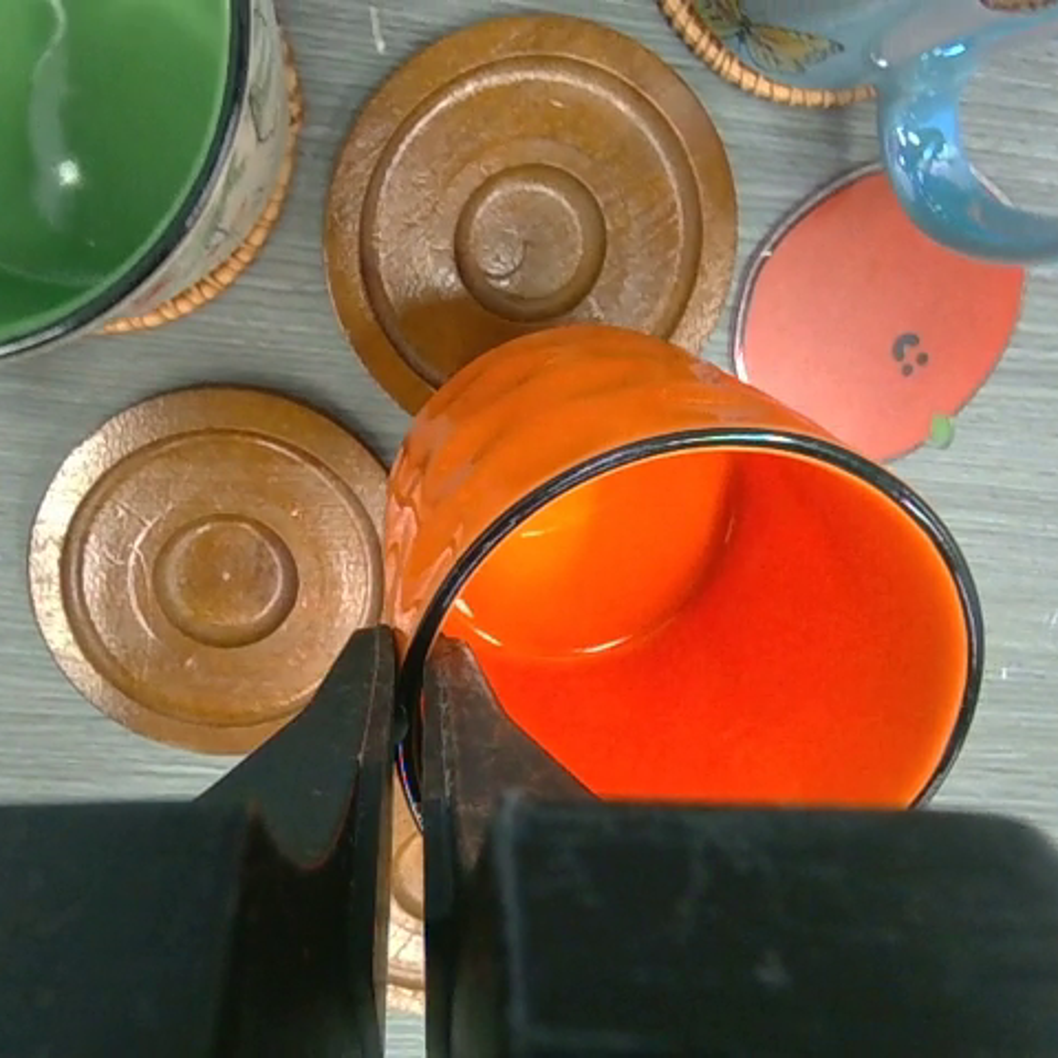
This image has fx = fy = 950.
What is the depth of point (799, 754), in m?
0.17
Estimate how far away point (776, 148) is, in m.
0.26
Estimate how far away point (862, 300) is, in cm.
26.7
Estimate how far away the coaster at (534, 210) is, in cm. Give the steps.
Real size ≈ 10.6 cm
Edge pixels: (324, 243), (725, 156)
Apparent size = √((725 − 324)² + (243 − 156)²) = 410 px
Distance = focal length × real size ÷ apparent size = 950 × 10.6 ÷ 410 = 24.6 cm
